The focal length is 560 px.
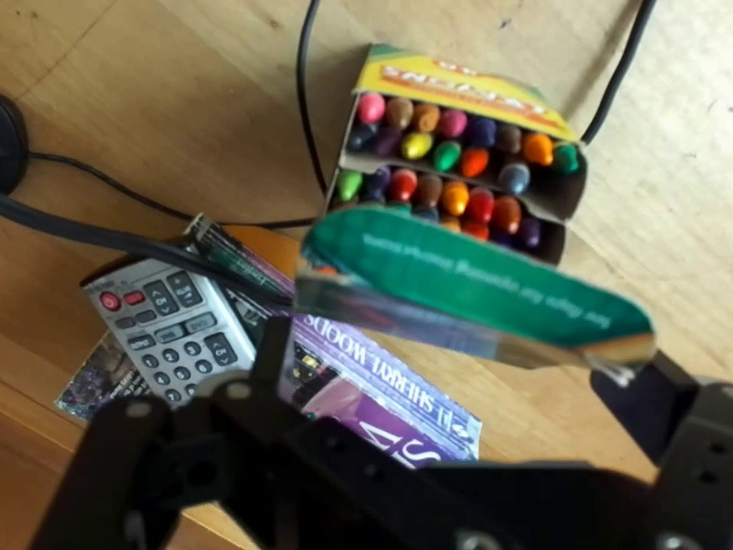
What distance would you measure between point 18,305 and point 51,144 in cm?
11.4

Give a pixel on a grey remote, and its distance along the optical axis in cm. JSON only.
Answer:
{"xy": [187, 335], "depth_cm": 21.7}

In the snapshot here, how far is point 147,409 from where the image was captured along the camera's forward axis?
10.4 cm

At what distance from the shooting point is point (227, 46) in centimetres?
24.9

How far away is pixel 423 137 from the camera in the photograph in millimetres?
169

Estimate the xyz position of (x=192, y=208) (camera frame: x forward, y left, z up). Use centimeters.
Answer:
(29.1, 9.2, 3.5)

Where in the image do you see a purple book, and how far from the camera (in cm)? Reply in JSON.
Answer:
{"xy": [388, 397], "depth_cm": 25.2}

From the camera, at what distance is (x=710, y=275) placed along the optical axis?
0.958 feet

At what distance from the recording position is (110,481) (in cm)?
8.6

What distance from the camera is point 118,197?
29.1cm

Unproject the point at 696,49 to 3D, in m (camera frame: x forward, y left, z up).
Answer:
(0.240, -0.136, 0.093)

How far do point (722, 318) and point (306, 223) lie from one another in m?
0.223

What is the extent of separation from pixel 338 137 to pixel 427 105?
0.102 meters

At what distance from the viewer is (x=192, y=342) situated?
21.7cm

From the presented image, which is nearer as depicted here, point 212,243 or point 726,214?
point 212,243

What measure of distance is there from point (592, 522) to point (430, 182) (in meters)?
0.106

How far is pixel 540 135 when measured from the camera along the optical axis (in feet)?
0.562

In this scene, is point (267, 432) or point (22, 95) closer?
point (267, 432)

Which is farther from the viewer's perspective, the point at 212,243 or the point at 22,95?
the point at 22,95
